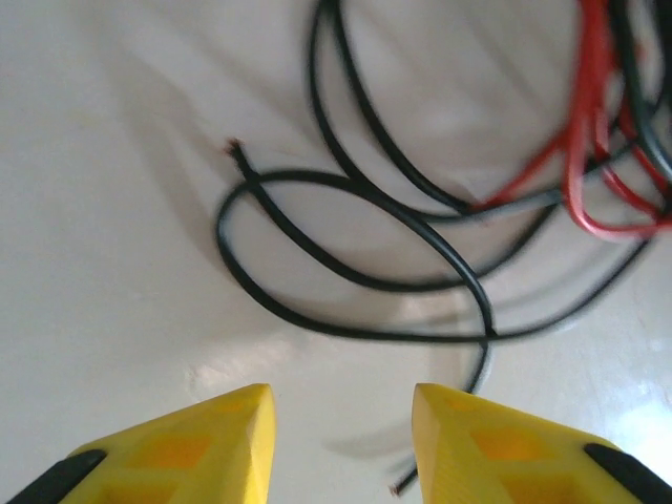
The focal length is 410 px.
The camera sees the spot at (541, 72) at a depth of 10.1 cm.
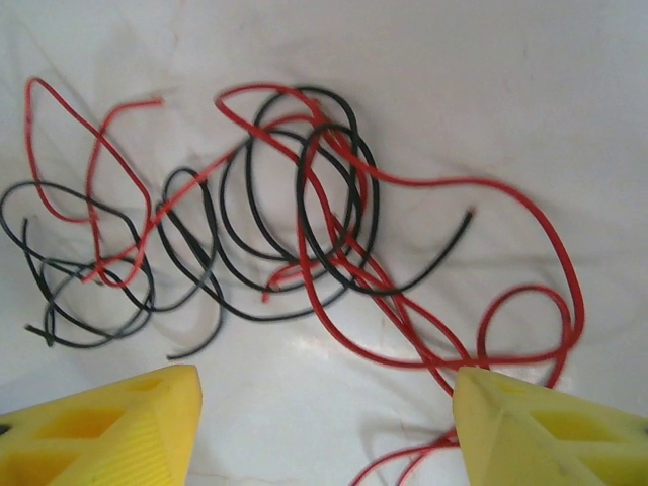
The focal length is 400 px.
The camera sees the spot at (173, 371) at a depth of 8.4 cm.
